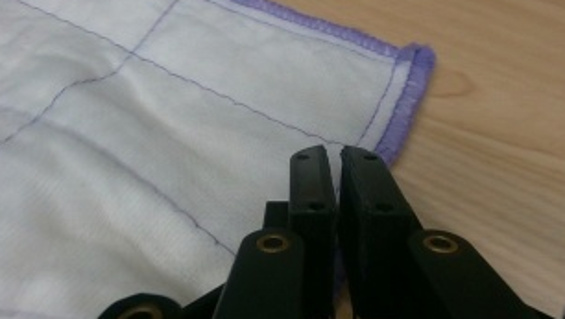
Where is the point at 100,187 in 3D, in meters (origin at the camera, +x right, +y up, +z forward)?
(-0.054, -0.008, 0.121)

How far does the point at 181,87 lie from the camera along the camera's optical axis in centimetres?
13.8

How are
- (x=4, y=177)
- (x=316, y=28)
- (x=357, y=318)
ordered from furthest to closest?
(x=316, y=28), (x=4, y=177), (x=357, y=318)

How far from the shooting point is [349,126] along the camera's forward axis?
12.7cm

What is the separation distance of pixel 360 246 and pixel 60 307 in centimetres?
8.0

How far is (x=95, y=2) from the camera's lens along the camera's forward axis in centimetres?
16.1

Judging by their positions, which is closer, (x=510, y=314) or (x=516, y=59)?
(x=510, y=314)

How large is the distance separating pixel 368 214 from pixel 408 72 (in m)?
0.08

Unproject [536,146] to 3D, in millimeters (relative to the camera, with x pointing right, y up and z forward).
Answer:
(77, 4, 119)

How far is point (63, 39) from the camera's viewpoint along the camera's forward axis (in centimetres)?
15.3

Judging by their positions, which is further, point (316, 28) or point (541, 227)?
point (316, 28)

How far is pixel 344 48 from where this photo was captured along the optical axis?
0.461 ft

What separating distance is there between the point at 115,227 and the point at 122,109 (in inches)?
1.62

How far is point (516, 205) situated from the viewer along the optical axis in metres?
0.11

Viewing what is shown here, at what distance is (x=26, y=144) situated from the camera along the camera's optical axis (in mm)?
131

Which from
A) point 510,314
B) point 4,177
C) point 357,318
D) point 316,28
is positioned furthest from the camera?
point 316,28

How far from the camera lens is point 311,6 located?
152 millimetres

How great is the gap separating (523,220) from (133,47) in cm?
14.0

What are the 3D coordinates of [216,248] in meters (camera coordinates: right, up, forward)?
(-0.015, -0.021, 0.094)

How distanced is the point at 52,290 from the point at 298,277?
0.08 metres

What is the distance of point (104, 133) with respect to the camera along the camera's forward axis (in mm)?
131

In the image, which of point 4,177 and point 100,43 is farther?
point 100,43

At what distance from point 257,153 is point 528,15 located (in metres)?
0.11
